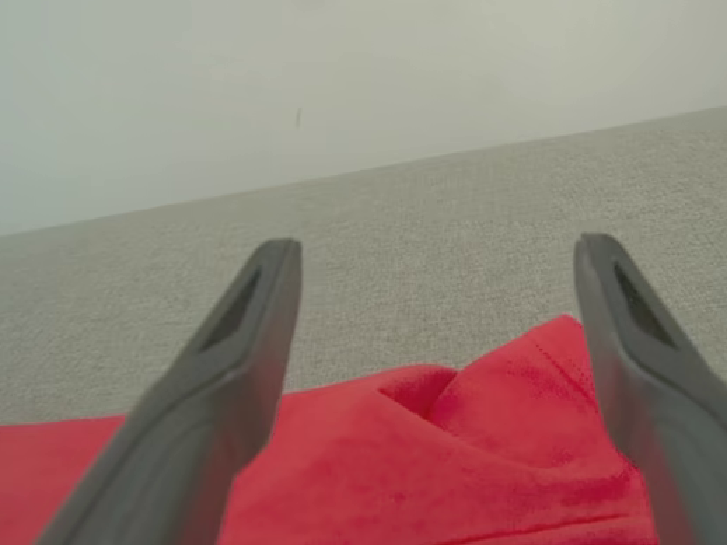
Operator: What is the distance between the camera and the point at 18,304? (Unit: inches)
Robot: Estimated at 15.9 inches.
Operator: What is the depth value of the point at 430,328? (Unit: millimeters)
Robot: Roughly 293 millimeters from the viewpoint.
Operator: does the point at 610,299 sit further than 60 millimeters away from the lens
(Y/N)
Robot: Y
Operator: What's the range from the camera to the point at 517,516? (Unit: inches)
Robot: It's 7.4 inches away.
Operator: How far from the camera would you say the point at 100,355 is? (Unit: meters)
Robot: It's 0.337 meters away.
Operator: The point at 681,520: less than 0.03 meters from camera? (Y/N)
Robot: N
